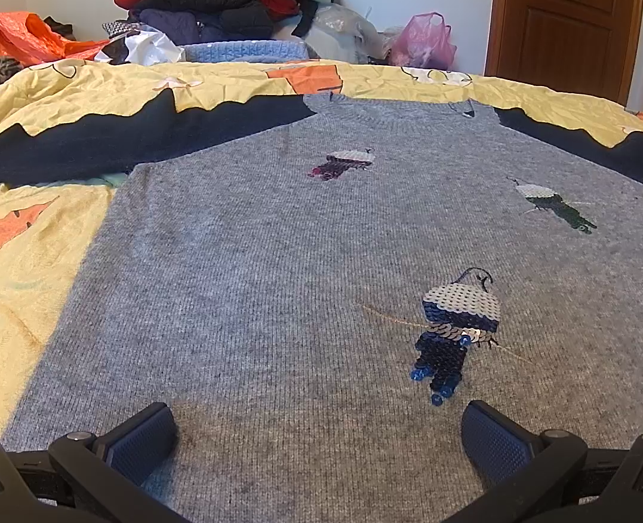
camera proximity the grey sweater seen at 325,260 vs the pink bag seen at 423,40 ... grey sweater
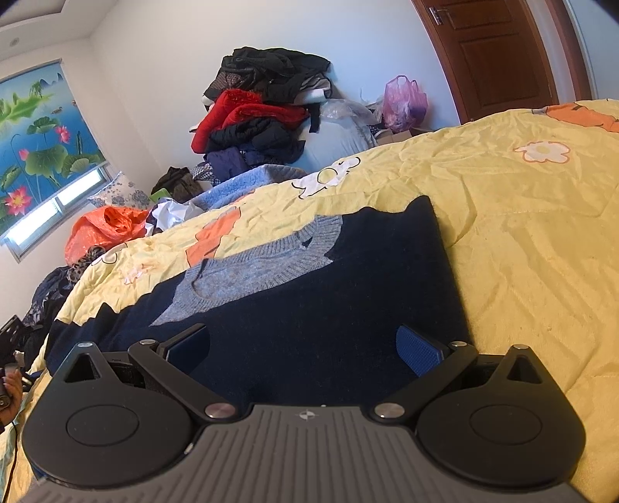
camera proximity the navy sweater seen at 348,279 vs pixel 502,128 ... navy sweater seen at 348,279
